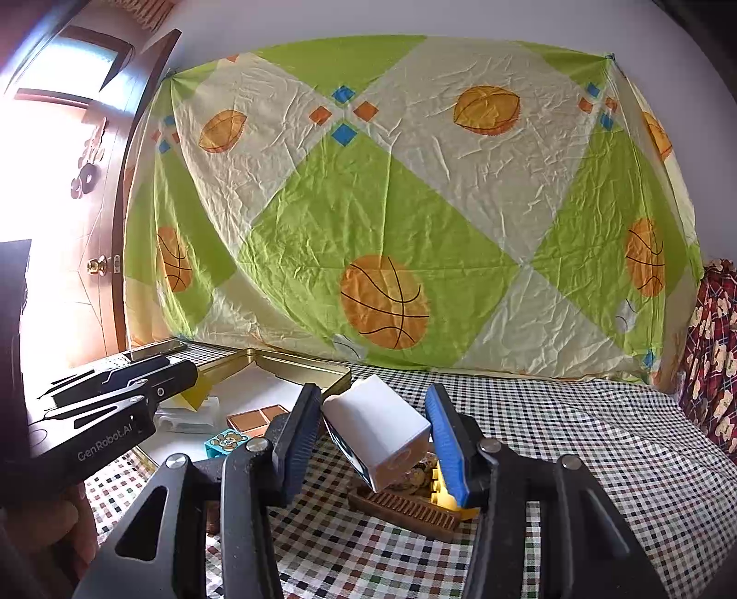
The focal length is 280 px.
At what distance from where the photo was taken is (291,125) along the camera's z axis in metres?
0.449

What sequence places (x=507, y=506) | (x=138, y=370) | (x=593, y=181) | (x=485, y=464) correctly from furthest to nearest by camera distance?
(x=593, y=181)
(x=138, y=370)
(x=485, y=464)
(x=507, y=506)

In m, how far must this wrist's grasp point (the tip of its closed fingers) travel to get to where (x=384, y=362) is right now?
0.389

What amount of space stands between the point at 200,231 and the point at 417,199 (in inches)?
18.63

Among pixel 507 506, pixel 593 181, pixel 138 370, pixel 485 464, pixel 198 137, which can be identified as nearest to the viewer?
pixel 507 506

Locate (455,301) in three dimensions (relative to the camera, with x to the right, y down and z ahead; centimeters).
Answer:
(13.7, -2.6, 45.3)

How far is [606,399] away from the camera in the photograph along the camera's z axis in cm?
34.4

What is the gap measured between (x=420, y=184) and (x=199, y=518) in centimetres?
48.7

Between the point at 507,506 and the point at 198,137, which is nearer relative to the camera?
the point at 507,506

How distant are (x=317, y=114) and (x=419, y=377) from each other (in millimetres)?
535

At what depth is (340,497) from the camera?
0.686ft

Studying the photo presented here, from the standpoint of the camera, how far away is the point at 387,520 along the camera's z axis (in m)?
0.181

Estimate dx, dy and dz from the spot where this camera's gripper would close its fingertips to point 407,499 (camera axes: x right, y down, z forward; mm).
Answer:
(27, 111, 64)

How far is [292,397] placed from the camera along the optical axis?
1.255 feet

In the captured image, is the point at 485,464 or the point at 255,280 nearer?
the point at 485,464

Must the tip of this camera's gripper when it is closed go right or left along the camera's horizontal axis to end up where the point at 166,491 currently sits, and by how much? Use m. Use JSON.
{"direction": "left", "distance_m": 0.055}

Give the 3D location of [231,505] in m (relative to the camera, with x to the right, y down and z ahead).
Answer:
(-0.032, 0.042, 0.048)

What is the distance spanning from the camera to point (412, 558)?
14.4 centimetres

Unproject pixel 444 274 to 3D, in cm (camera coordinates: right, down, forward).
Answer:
(11.8, -6.9, 45.0)

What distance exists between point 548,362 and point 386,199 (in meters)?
0.405

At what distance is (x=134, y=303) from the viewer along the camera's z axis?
58.2 cm

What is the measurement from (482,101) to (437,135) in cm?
12.6

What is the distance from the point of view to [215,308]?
561 mm

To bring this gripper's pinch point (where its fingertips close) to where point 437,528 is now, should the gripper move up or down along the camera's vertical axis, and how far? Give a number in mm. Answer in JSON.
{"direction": "down", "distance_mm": 119}

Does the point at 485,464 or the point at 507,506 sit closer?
the point at 507,506

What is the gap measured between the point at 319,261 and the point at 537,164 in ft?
1.420

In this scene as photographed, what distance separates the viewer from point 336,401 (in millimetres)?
117
